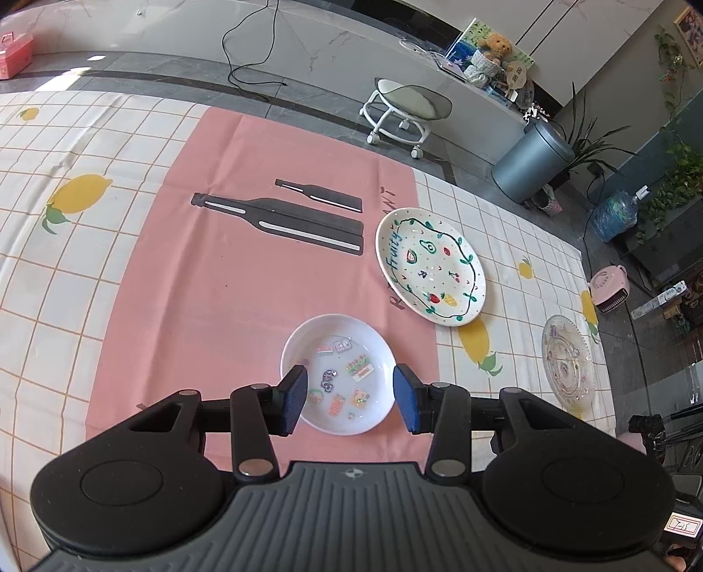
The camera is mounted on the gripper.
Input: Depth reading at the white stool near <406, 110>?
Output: 101.4 centimetres.
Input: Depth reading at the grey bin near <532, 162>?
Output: 121.0 centimetres.
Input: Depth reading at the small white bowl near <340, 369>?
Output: 25.2 centimetres.
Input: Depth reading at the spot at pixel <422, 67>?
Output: 106.0 centimetres.
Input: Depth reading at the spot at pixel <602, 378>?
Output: 42.3 centimetres.
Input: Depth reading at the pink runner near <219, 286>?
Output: 24.4 centimetres.
